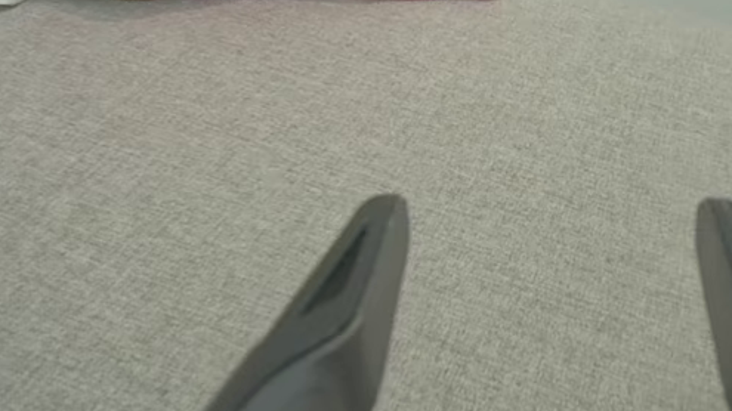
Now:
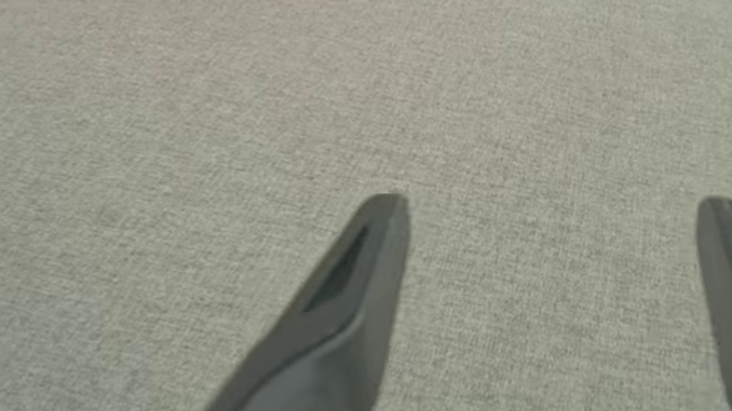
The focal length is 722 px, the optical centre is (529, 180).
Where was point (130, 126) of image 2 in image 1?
out of view
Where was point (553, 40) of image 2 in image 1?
[552, 160]
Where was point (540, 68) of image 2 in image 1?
[527, 206]
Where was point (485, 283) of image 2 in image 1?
out of view
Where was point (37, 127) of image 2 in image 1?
out of view
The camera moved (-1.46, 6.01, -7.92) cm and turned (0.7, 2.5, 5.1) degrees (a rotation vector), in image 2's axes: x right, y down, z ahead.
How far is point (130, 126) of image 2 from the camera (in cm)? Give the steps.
Same point in image 1: out of view, so can't triangulate
Depth ≈ 25.9 cm
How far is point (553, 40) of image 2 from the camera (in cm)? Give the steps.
Same point in image 1: (552, 160)
Lens distortion: small
Corrected for the turn = (552, 160) rotated by (-0.7, -2.5, -5.1) degrees = (519, 168)
Parallax in y = 168 - 40 = 128 px
Pixels from centre = 168 - 180 = -12 px
Depth = (focal length · move down - pixels from centre · move ahead) / parallax = (722 · 6.01 - (-12) · (-7.92)) / 128 = (4339.22 - 95.04) / 128 = 4244.18 / 128 = 33.2 cm
